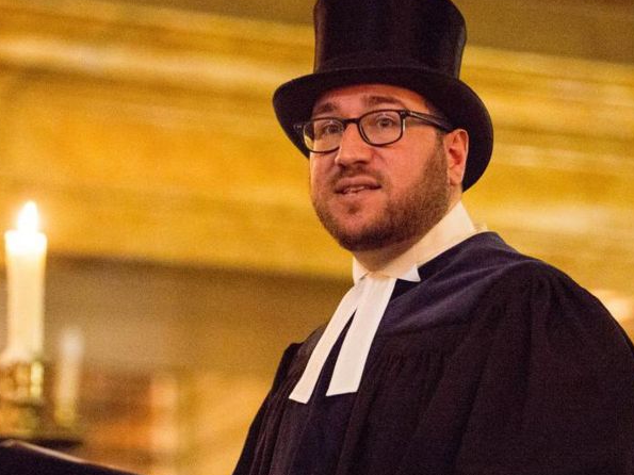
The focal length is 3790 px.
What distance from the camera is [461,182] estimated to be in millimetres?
6234

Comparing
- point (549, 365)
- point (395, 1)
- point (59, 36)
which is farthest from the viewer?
point (59, 36)

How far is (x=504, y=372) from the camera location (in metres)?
5.25

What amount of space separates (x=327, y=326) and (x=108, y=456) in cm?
1347

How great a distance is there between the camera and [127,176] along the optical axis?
15.4 metres

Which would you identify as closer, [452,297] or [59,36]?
[452,297]

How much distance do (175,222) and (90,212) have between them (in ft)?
1.46

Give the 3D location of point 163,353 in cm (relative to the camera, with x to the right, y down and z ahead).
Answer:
(-74, 56, 1818)

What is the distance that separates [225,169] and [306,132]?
9666 mm

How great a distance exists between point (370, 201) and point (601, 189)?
1116 cm

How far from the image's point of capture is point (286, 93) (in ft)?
20.2

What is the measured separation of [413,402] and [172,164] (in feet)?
33.5

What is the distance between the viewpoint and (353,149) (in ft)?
19.1

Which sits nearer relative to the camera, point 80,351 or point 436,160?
point 436,160

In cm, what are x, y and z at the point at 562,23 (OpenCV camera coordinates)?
(111, -97, 1713)

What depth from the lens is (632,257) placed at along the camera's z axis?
17.0 meters

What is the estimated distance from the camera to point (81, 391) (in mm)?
19342

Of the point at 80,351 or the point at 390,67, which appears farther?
the point at 80,351

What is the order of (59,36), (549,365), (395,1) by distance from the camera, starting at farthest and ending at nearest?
(59,36)
(395,1)
(549,365)

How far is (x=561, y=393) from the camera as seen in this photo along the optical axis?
5124 mm

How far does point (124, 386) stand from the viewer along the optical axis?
63.3ft

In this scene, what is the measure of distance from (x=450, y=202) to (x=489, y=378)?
857 mm

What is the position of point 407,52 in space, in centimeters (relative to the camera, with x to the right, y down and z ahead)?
(14, -30, 606)
